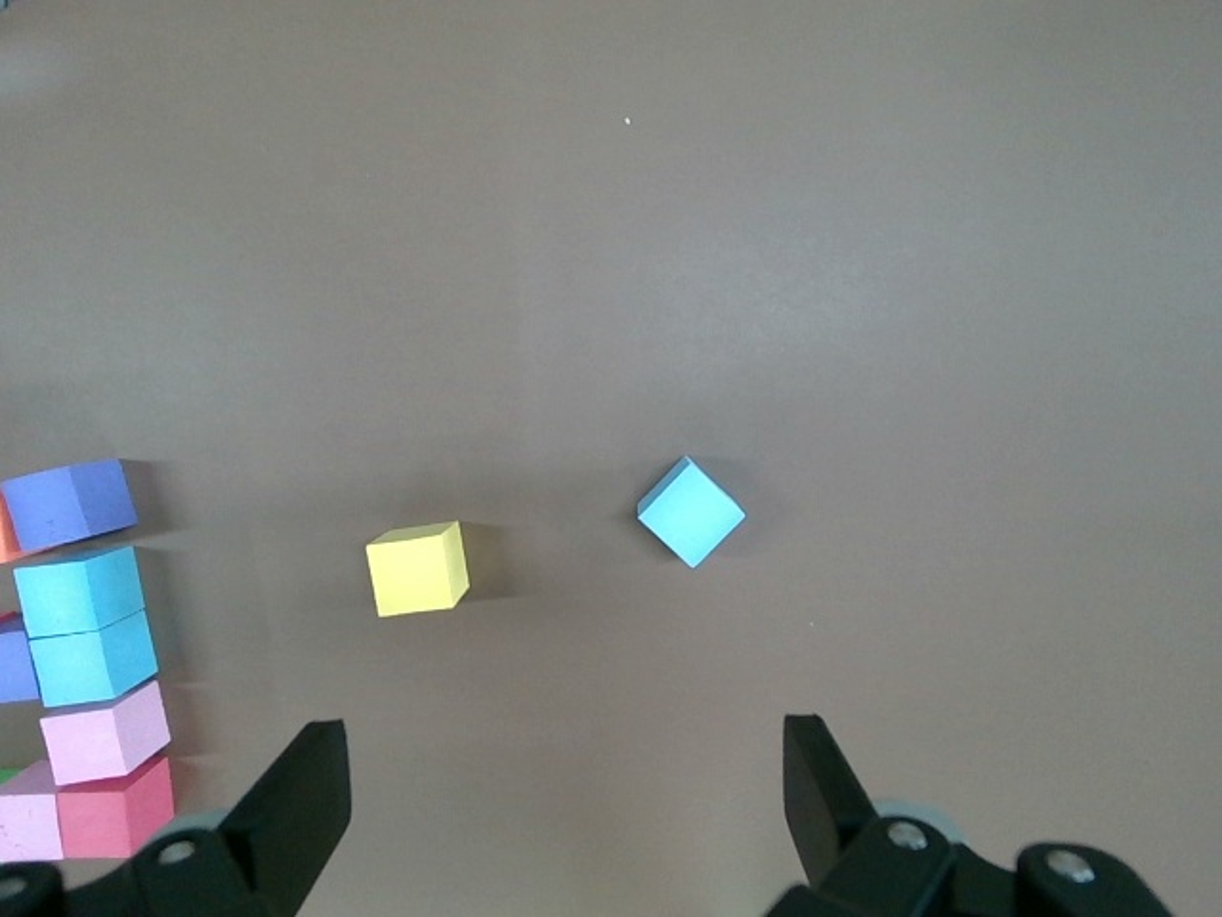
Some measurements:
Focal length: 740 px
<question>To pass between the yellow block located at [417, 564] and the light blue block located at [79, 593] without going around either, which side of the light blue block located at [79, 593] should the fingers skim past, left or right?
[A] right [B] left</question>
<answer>[A] right</answer>
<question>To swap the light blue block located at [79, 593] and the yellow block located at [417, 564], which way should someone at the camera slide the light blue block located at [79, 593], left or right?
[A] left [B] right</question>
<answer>[B] right</answer>
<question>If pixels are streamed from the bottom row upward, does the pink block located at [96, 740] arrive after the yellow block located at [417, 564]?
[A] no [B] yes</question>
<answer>[A] no</answer>
